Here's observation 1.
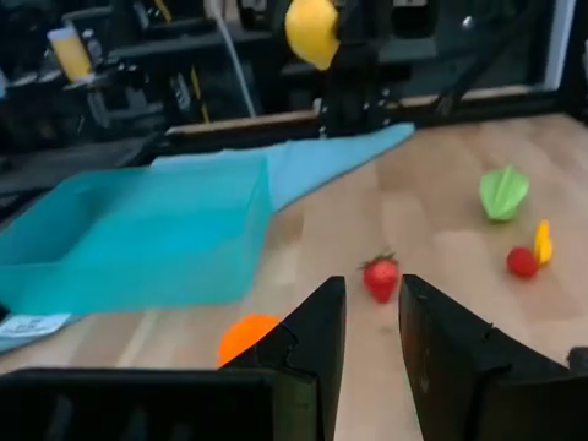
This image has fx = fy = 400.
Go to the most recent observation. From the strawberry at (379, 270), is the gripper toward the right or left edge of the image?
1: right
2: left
2: left
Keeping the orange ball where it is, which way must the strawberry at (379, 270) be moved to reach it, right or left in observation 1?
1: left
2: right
1: left
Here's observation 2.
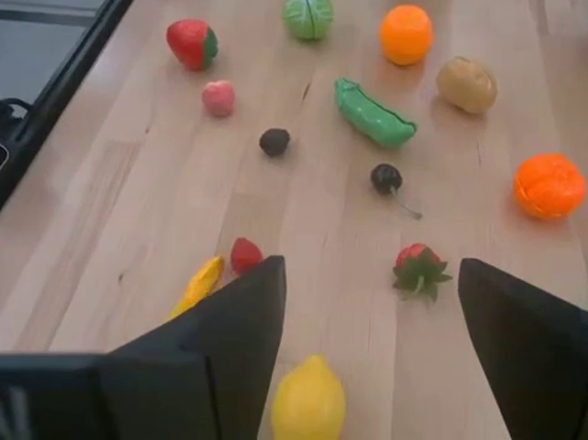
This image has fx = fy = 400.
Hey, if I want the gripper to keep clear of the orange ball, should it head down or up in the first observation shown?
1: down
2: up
2: up
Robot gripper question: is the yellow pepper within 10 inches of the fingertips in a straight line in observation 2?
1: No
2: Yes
2: Yes
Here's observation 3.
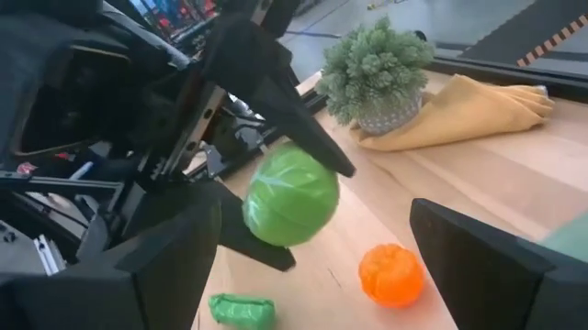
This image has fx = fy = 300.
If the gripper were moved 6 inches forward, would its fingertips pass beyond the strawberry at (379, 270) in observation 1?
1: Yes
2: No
2: No
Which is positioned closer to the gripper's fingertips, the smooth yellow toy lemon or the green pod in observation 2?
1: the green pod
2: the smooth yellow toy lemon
2: the smooth yellow toy lemon
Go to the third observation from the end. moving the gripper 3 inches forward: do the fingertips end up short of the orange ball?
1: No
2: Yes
2: Yes
